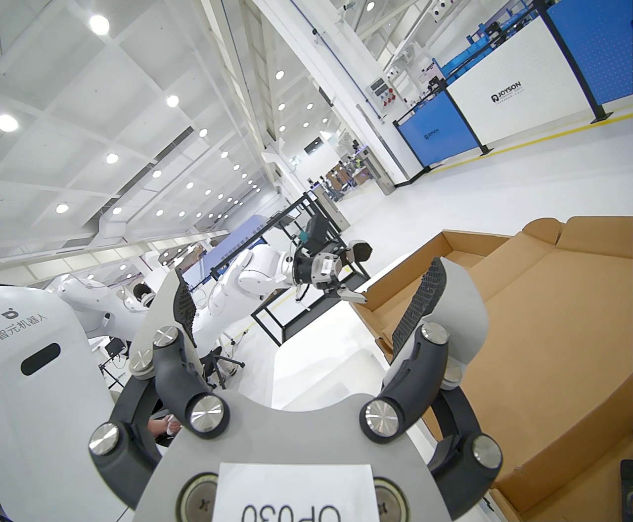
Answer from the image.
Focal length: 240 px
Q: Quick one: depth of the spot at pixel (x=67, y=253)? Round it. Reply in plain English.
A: About 4.4 meters.
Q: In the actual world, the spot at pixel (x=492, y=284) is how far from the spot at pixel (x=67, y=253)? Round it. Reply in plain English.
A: They're about 6.1 meters apart.
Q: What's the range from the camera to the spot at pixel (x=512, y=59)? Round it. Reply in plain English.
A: I'd estimate 1.9 meters.
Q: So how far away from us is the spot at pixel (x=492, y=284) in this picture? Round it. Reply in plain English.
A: Approximately 0.4 meters.
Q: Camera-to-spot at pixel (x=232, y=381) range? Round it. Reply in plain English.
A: I'd say 2.8 meters.
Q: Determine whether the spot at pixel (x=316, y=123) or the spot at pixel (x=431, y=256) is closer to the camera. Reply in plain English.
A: The spot at pixel (x=431, y=256) is in front.
